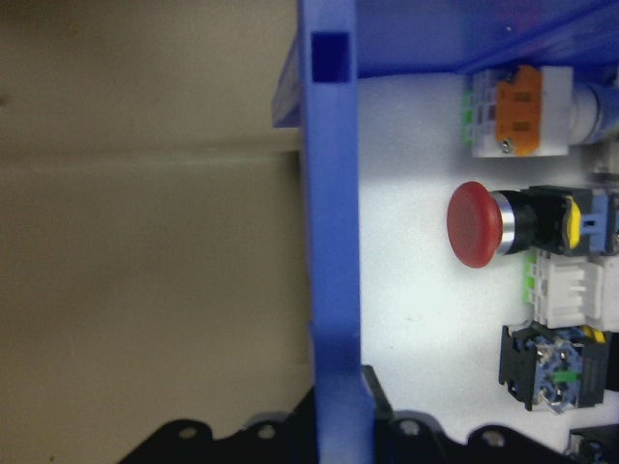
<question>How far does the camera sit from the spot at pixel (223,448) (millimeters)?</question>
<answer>roughly 106 millimeters</answer>
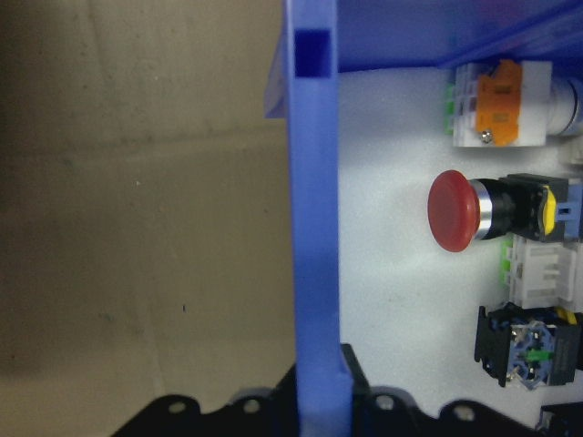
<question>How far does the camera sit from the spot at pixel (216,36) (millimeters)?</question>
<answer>roughly 292 millimeters</answer>
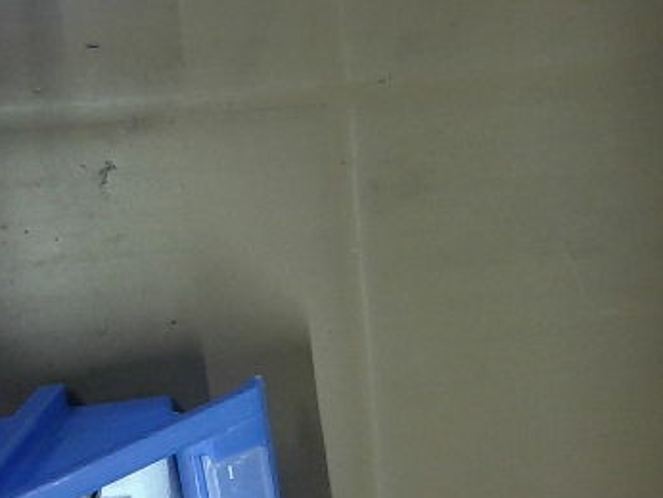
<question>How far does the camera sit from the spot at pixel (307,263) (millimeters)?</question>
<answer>roughly 446 millimeters</answer>
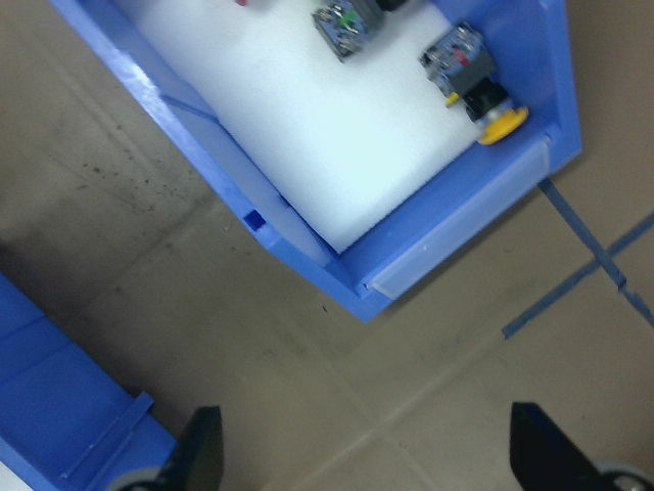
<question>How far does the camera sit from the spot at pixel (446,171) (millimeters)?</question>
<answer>roughly 361 millimeters</answer>
